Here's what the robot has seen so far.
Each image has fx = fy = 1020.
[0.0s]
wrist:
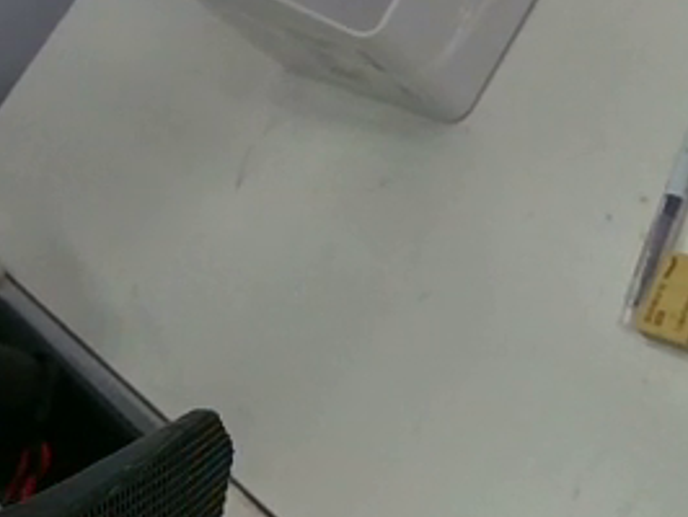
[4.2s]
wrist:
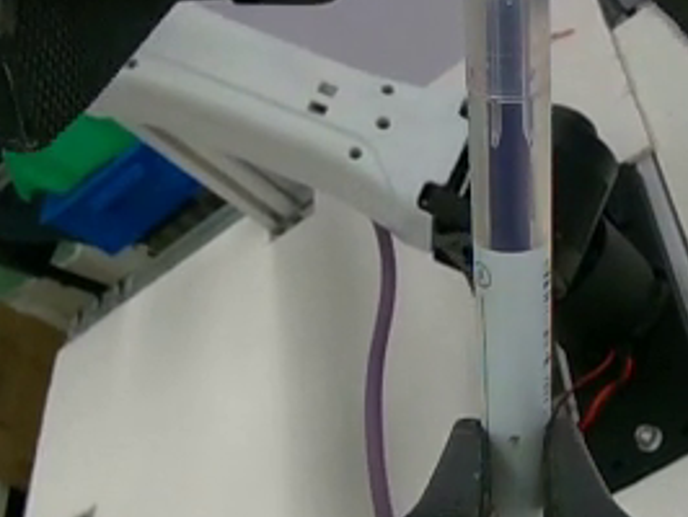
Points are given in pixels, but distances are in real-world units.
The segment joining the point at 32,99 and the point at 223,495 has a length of 0.63 meters.
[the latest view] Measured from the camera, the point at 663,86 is 0.62 meters away.
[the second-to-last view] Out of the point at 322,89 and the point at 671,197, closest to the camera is the point at 671,197.
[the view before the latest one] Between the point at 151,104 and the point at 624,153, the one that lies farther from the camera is the point at 151,104.
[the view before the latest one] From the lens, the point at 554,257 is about 0.40 meters away.
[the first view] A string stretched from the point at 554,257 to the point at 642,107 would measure 0.07 meters.
